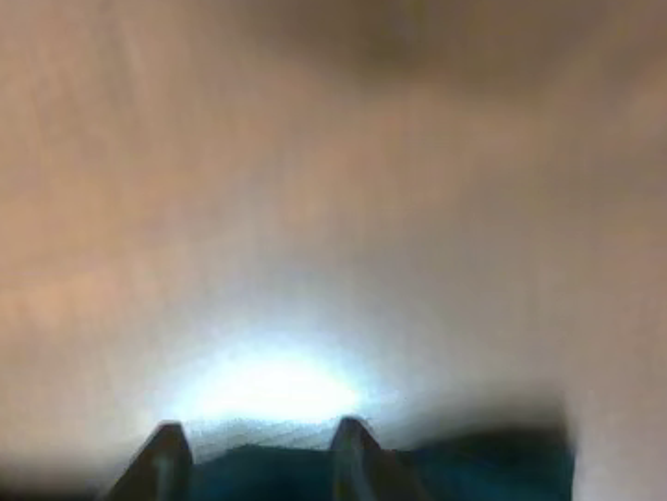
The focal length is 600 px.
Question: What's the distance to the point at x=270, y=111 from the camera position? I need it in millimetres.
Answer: It's roughly 201 mm from the lens.

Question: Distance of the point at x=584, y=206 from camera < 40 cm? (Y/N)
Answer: Y.

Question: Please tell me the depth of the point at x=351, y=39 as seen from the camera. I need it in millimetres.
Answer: 197 mm.

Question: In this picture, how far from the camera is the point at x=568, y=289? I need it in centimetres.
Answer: It's roughly 20.4 cm from the lens.

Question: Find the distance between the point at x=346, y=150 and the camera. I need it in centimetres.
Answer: Its depth is about 20.2 cm.

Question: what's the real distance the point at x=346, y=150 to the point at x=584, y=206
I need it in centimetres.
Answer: About 7.7 cm apart.

